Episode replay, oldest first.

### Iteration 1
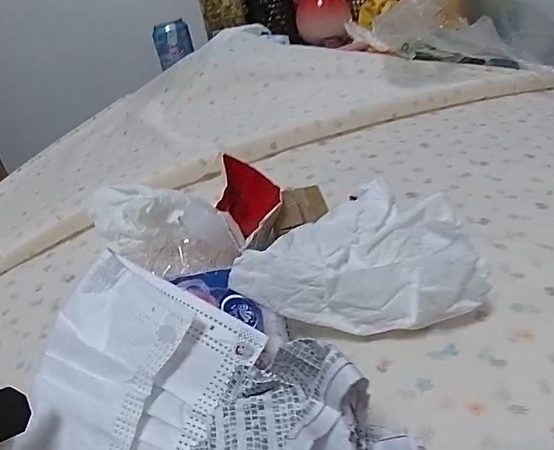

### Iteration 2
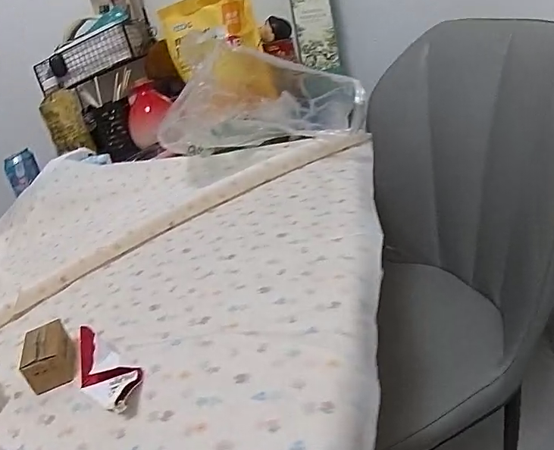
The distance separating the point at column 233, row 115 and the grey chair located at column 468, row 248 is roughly 456 mm.
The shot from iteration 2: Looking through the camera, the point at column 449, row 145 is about 764 mm away.
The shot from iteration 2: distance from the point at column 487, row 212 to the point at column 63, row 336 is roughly 645 mm
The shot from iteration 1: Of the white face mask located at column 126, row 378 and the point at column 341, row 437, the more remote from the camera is the white face mask located at column 126, row 378.
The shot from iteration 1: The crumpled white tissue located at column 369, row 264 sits 197 mm from the camera.
